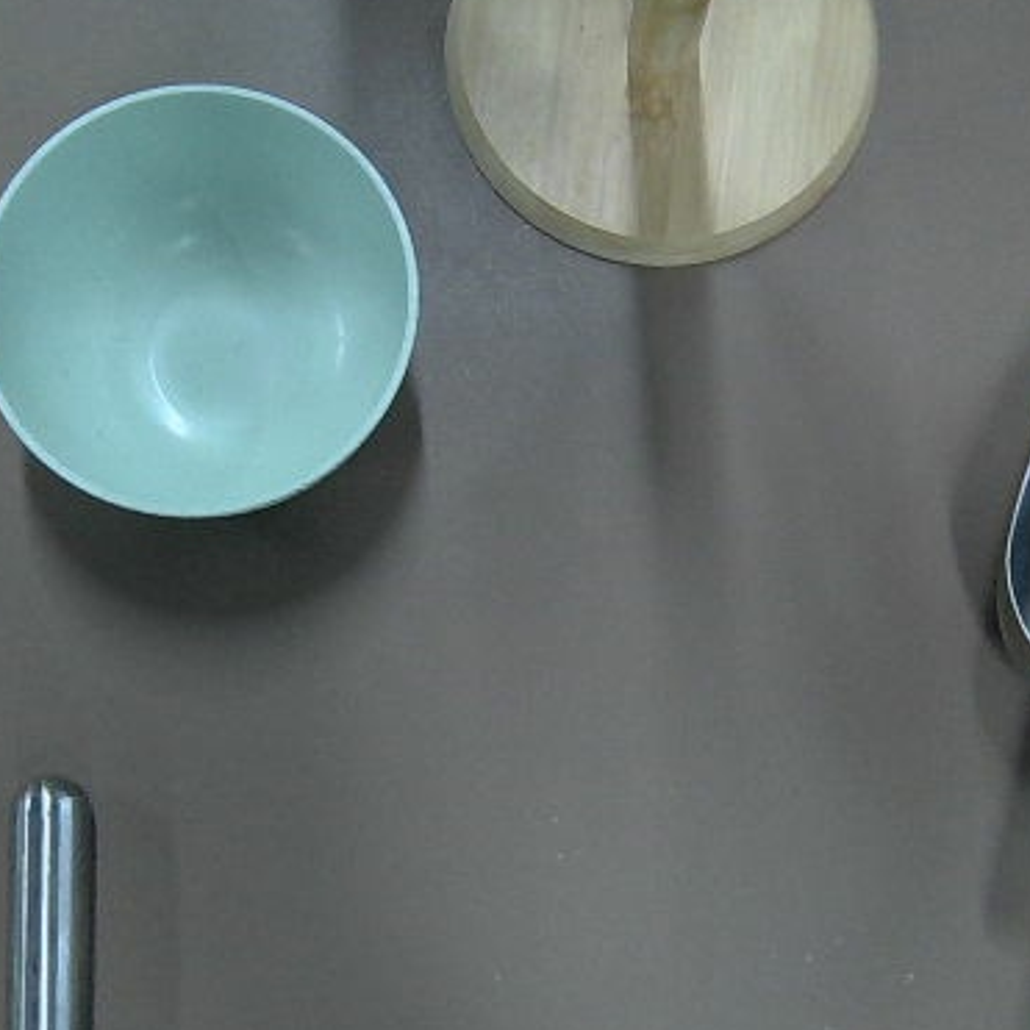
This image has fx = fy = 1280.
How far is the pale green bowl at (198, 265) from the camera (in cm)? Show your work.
True size ~ 13.2 cm
Edge pixels: (195, 87), (195, 515)
Apparent size = 515 - 87 = 428 px
Distance = focal length * true size / apparent size = 1280 * 13.2 / 428 = 39.5 cm
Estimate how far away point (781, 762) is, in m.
0.43
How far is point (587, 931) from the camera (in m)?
0.42
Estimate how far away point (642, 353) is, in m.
0.44
